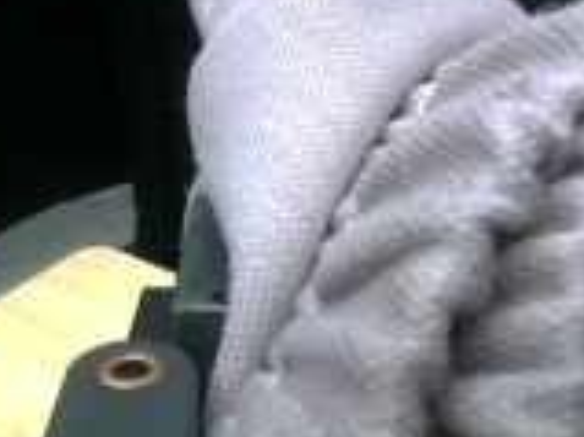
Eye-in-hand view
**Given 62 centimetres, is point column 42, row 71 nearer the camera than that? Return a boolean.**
false

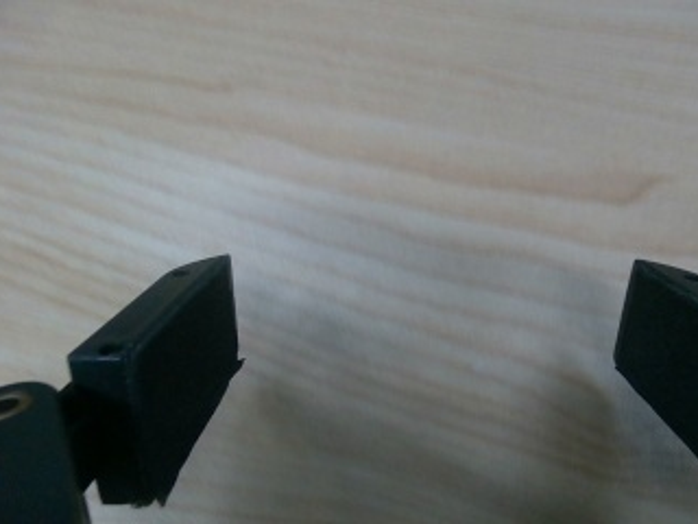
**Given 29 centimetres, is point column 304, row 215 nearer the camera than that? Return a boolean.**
true

